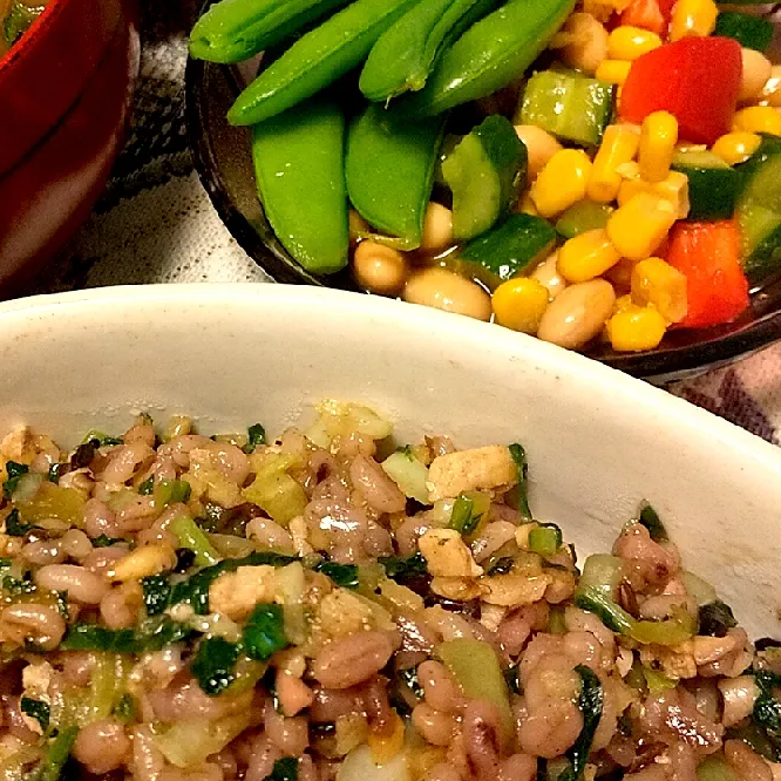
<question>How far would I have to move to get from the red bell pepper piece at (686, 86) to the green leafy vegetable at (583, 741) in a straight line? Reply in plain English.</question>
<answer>The actual distance between the red bell pepper piece at (686, 86) and the green leafy vegetable at (583, 741) is close to 12.6 cm.</answer>
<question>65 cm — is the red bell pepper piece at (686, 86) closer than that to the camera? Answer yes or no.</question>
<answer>Yes</answer>
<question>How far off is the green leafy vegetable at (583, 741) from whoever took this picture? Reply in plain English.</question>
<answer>The camera sees the green leafy vegetable at (583, 741) at a depth of 22.9 cm.</answer>
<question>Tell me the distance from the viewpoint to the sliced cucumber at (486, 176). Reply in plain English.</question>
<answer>The scene depth at the sliced cucumber at (486, 176) is 29.2 cm.</answer>
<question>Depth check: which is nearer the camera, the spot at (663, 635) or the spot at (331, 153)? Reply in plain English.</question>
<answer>The spot at (663, 635) and the spot at (331, 153) differ in depth, and the closer of them is the spot at (663, 635).</answer>
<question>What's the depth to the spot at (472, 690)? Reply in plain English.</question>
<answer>Looking through the camera, the spot at (472, 690) is about 22.8 cm away.</answer>
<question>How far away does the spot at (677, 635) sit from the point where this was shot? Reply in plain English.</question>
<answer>The camera sees the spot at (677, 635) at a depth of 23.8 cm.</answer>
